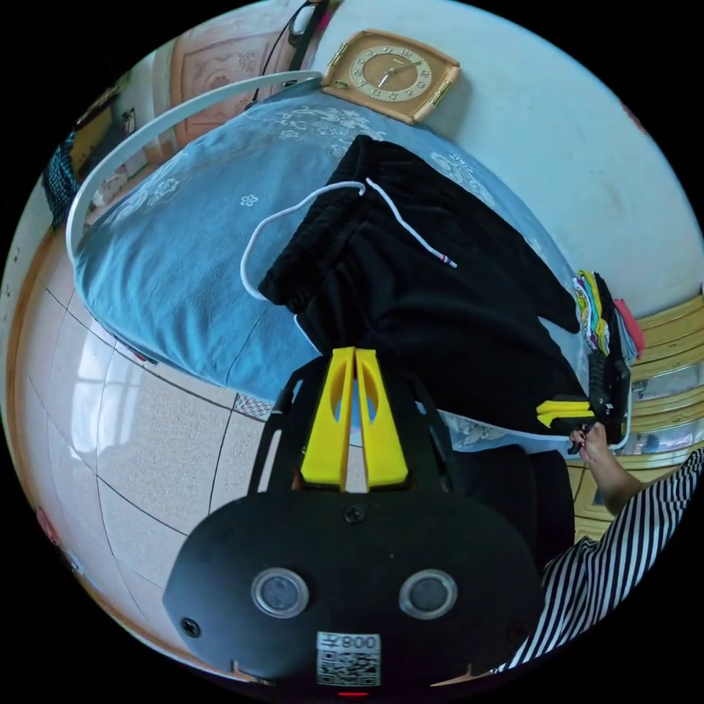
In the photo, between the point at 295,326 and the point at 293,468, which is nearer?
the point at 293,468

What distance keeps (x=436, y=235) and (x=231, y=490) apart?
108.7cm

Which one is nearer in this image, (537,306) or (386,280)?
(386,280)

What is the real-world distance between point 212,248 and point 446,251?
327mm

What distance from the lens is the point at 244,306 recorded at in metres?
0.19

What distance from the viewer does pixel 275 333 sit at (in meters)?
0.20

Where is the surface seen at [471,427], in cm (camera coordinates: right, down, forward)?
(17.3, 10.1, 27.3)

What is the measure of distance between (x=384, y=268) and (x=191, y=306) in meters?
0.22

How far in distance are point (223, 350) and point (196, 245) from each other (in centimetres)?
14.0

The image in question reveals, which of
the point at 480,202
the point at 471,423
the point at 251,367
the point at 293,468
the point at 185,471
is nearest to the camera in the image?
the point at 293,468

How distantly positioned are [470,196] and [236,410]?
1077 millimetres

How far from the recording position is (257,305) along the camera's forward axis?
196 millimetres

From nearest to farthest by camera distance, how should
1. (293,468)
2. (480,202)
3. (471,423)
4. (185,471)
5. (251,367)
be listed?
(293,468), (251,367), (471,423), (480,202), (185,471)

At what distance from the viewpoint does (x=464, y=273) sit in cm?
28.3

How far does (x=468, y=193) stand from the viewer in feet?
1.25

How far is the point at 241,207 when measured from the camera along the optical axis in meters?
0.20

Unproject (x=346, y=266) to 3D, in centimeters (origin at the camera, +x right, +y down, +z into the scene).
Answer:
(-1.1, -10.0, 20.9)

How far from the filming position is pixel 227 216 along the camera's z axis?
7.77 inches

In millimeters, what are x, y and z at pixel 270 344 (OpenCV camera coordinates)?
(-87, -16, 198)

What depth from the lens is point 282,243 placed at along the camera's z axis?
8.44 inches

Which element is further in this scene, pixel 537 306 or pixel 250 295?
pixel 537 306

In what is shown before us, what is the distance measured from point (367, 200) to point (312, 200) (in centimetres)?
7.8

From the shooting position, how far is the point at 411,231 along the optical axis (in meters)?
0.26
